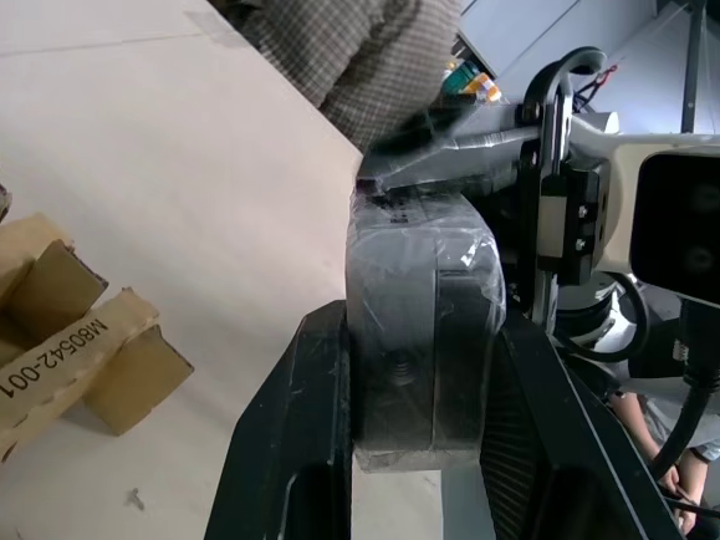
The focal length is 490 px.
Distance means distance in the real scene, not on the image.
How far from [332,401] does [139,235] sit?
246mm

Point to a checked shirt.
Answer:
[362,41]

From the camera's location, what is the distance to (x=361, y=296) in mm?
78

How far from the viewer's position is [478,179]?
122mm

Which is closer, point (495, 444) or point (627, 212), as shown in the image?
point (495, 444)

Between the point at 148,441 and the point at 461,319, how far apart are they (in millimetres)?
176

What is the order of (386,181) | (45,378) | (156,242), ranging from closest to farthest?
(386,181) → (45,378) → (156,242)

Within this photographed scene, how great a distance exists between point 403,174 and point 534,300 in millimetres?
68

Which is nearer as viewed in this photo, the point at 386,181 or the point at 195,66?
the point at 386,181

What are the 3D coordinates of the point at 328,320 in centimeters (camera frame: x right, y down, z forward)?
(-0.5, 0.9, 8.3)

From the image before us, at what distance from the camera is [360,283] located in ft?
0.255

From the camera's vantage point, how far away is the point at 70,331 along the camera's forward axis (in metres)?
0.164

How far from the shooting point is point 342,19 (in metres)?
0.804

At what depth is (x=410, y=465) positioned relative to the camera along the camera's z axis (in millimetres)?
85

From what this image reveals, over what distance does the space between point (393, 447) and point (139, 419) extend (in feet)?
0.507

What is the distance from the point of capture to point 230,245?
0.333 meters

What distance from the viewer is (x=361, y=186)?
0.100m

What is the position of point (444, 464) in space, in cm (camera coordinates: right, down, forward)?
(1.5, 3.4, 8.4)
